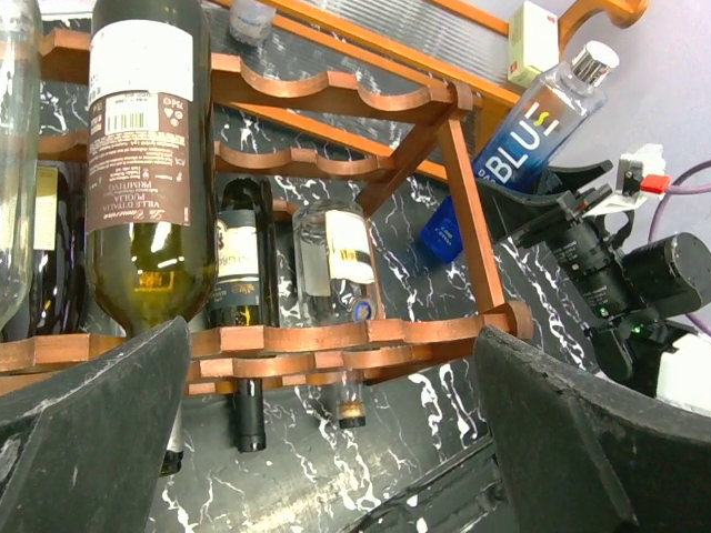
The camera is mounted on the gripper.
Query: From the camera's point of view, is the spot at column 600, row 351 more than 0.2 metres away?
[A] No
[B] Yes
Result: B
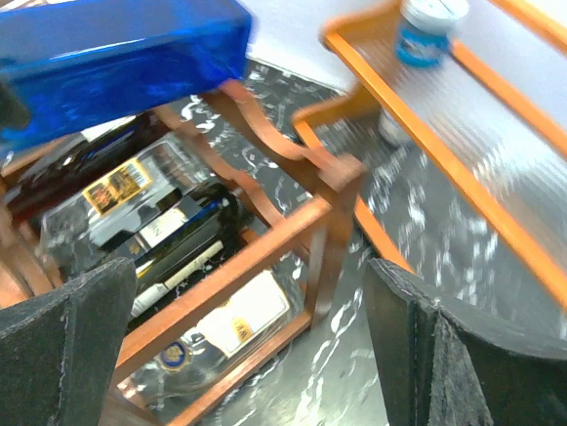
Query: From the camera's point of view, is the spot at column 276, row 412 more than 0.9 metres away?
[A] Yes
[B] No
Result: B
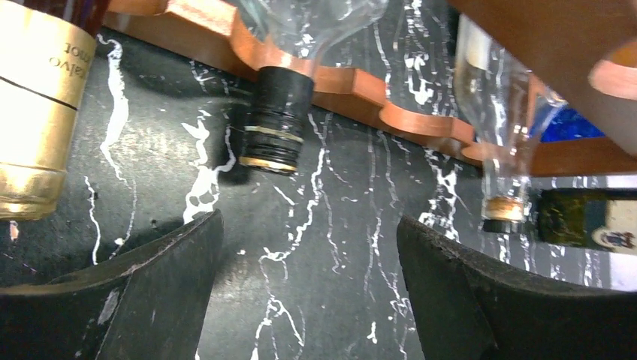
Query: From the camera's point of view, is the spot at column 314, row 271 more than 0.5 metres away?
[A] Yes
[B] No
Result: B
